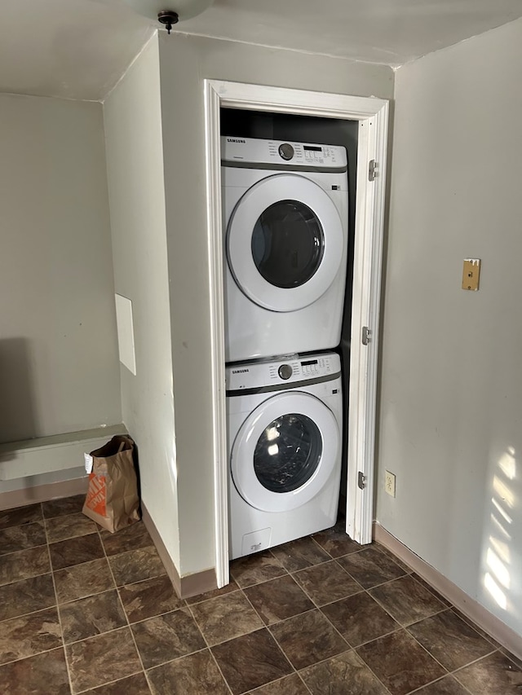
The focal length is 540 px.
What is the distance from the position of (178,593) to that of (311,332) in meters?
1.20

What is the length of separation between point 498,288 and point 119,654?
1.77 meters

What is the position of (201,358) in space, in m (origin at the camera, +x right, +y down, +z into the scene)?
(-0.22, 0.04, 1.99)

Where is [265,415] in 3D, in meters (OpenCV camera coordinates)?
(0.02, 0.28, 2.24)

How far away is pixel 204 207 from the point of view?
189 centimetres

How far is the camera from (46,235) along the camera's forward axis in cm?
271

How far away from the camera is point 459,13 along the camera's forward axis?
1591 mm

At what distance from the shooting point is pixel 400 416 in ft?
7.43

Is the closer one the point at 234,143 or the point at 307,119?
the point at 234,143

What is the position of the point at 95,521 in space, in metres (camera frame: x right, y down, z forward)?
(-0.81, 0.86, 2.65)

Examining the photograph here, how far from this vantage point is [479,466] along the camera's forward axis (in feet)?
6.23

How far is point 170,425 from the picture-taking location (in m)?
2.05

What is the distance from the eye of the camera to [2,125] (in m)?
2.53

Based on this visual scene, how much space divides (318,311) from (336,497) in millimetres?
899

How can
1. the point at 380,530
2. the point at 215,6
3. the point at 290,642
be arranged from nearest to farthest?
the point at 215,6, the point at 290,642, the point at 380,530

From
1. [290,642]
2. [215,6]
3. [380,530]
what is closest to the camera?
[215,6]

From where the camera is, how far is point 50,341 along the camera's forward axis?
2.80 meters

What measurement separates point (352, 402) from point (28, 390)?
1.66 m

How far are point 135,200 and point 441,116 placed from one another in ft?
4.03

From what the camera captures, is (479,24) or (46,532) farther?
(46,532)

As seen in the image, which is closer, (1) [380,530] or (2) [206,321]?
(2) [206,321]

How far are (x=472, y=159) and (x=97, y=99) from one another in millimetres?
1813

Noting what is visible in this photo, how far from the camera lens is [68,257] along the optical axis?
2.77 m
